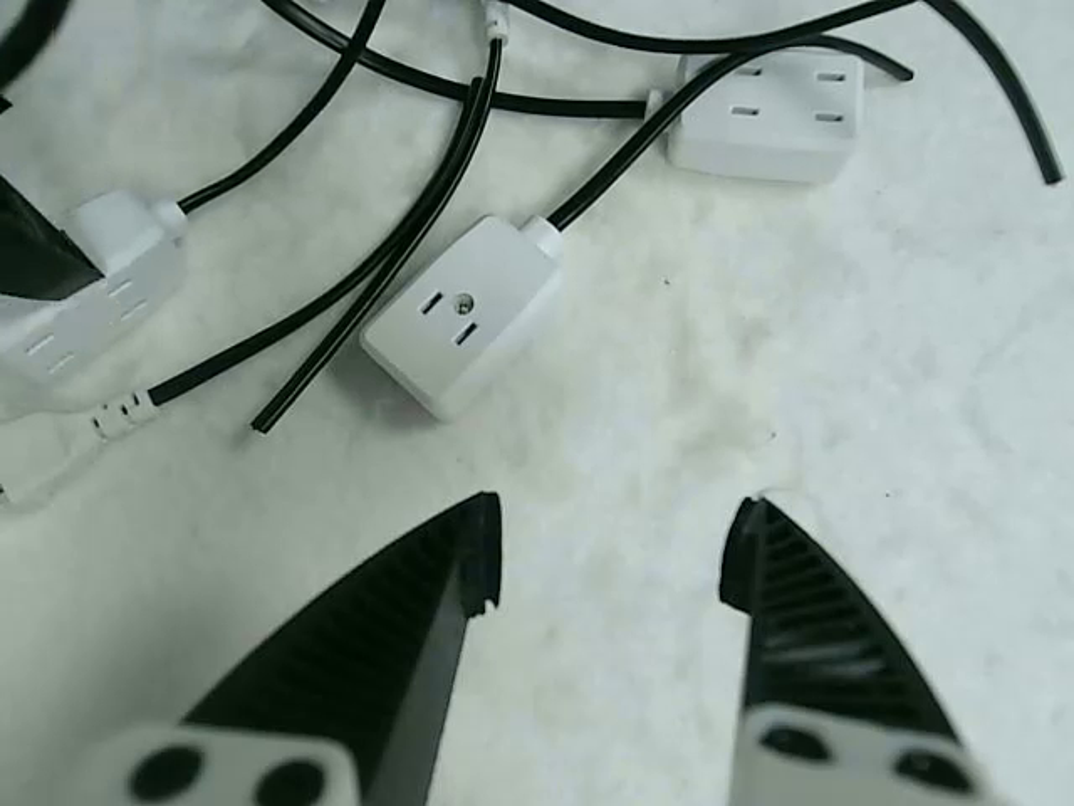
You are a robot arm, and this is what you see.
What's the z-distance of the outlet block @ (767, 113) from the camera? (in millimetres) about 198 millimetres
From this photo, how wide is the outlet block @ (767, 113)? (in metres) about 0.044 metres
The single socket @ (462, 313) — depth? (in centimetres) about 18.9 centimetres
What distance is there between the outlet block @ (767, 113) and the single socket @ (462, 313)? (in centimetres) about 9.6 centimetres
